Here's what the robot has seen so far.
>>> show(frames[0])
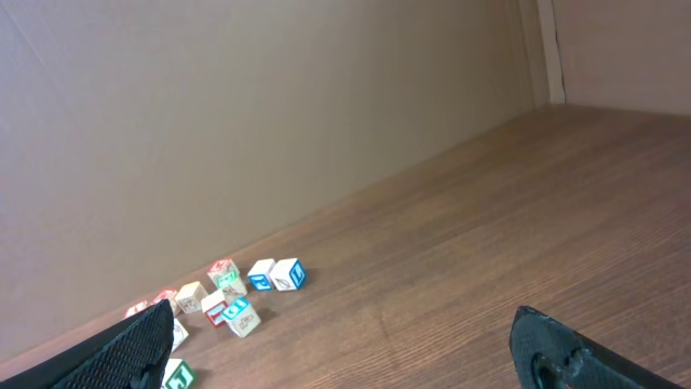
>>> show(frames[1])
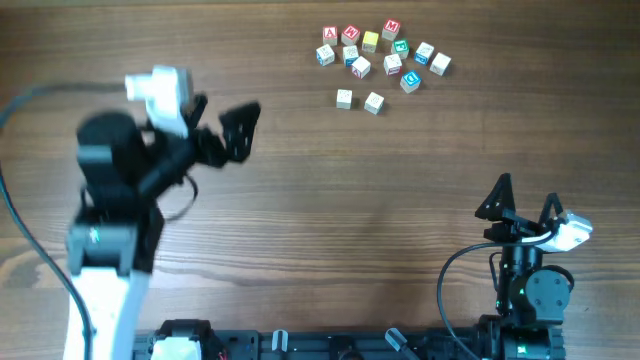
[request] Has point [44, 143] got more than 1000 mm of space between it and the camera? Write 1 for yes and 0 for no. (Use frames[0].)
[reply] 0
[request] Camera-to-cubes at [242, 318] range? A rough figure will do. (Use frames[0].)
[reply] 411 mm
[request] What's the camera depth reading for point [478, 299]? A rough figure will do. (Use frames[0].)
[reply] 330 mm
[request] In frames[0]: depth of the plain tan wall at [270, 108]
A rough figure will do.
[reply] 576 mm
